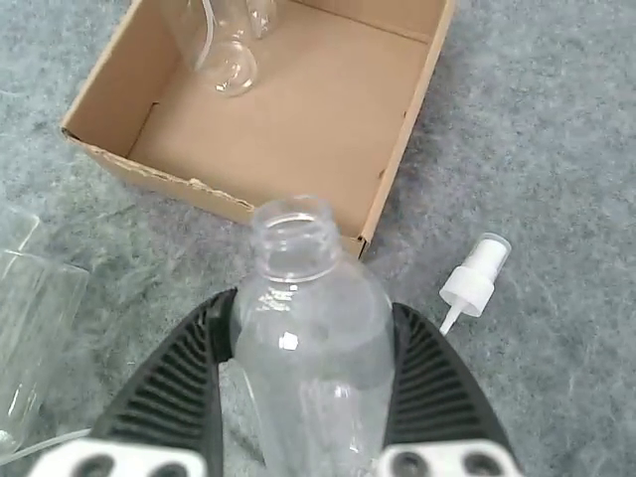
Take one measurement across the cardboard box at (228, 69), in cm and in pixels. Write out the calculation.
Actual size ≈ 16.0 cm
Edges: (116, 30), (410, 134)
Size in pixels = √((410 − 116)² + (134 − 30)²) = 312 px
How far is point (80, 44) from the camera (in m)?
0.303
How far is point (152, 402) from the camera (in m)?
0.090
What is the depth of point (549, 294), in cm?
25.7
